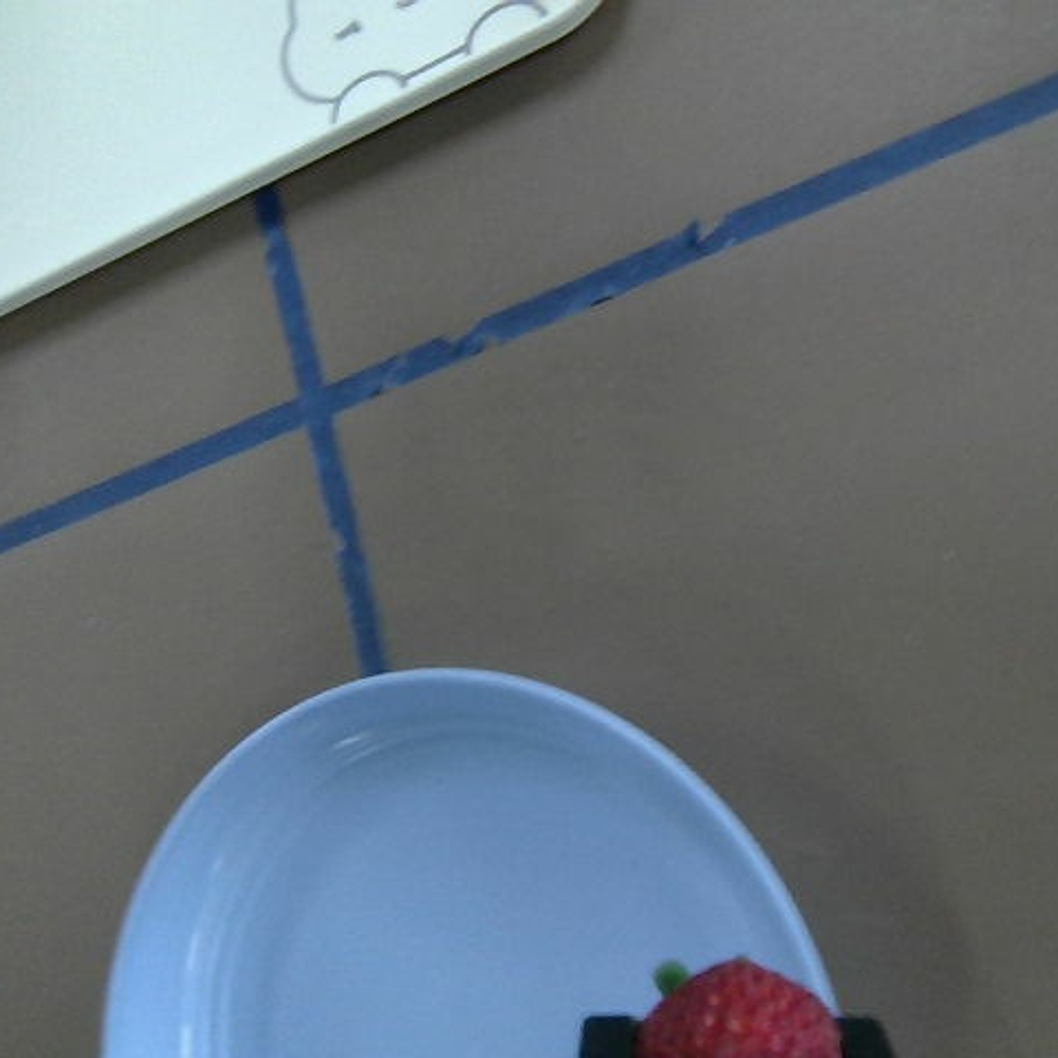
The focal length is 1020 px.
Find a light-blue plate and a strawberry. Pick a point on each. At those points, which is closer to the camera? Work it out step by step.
Light-blue plate: pixel (446, 860), depth: about 28.0 cm
Strawberry: pixel (735, 1012), depth: about 13.8 cm
Compare the depths: 13.8 < 28.0
Answer: strawberry
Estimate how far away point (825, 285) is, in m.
0.273
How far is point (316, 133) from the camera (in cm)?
32.8
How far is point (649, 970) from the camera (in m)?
0.258
